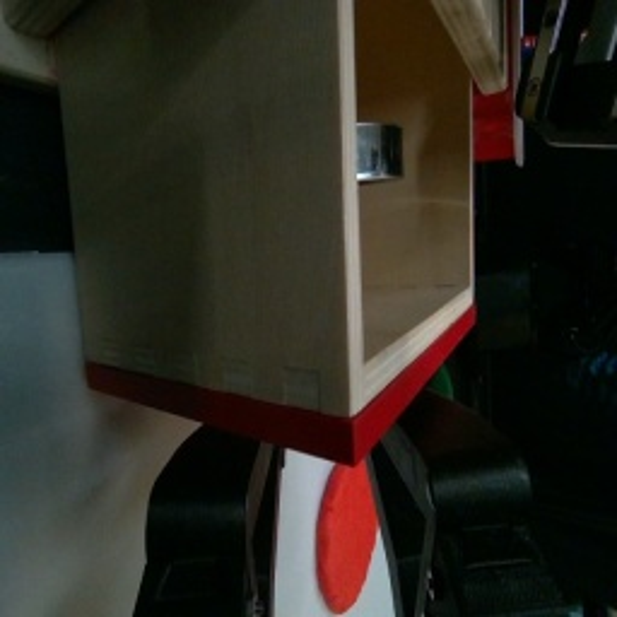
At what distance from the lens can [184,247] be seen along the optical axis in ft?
0.236

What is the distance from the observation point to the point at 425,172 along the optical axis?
12.8 cm

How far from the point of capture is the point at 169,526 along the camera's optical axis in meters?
0.069

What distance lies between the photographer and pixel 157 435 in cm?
11.3

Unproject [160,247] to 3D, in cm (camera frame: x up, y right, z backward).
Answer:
(1.0, -3.0, -7.6)

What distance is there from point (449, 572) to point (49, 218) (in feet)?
0.341

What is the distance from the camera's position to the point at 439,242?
128 millimetres

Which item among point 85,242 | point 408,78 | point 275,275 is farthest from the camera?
point 408,78

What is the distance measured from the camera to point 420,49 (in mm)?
123

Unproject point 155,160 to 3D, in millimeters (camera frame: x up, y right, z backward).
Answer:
(23, -30, -73)

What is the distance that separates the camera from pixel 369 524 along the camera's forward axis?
220 millimetres

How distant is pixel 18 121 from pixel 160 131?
0.039 meters

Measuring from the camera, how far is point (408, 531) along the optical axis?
0.104m

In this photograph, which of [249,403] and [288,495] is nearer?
[249,403]

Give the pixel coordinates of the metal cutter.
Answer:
(379, 153)

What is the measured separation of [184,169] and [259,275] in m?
0.022

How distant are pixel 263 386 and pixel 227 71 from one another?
0.132 ft

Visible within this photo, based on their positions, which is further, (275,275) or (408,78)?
(408,78)
